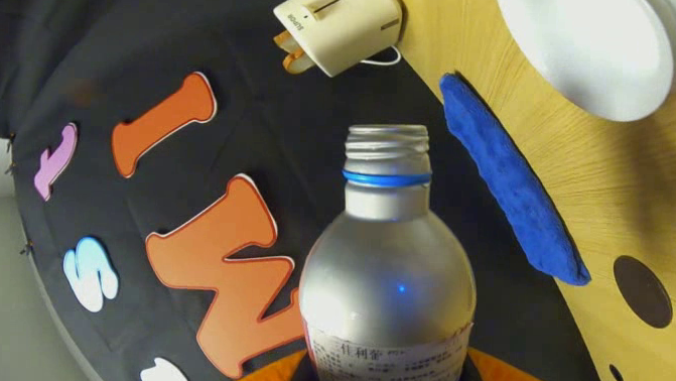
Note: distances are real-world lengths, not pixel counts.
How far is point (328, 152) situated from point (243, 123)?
0.190 metres

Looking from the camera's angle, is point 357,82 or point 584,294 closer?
point 584,294

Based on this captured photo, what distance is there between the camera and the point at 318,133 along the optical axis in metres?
0.579

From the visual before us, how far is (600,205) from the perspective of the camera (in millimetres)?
230

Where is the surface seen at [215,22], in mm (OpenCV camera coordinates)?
(-266, -399, 550)

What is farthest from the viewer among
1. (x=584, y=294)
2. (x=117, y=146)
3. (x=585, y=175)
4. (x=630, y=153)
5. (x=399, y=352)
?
(x=117, y=146)

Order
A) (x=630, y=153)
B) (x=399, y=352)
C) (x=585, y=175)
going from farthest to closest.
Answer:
1. (x=585, y=175)
2. (x=630, y=153)
3. (x=399, y=352)

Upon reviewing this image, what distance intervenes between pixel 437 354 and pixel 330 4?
0.463m

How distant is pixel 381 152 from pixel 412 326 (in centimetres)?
5.7

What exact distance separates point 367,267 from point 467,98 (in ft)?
1.213

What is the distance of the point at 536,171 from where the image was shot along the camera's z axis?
337mm

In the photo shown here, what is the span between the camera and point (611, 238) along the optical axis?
0.769 feet

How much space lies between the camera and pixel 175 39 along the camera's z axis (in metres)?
0.562

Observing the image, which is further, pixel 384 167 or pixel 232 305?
pixel 232 305

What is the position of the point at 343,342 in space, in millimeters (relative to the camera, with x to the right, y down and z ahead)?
(0, 51, 86)

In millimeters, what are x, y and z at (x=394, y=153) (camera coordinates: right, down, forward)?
(16, -12, 90)

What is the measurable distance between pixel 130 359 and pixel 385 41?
1.013 meters

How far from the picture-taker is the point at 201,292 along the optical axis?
576 mm

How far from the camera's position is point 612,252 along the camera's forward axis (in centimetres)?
24.0

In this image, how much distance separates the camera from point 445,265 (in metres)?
0.089

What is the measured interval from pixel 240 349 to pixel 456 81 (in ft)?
2.131

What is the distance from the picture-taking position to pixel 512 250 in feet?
1.599

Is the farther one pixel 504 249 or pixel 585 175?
pixel 504 249
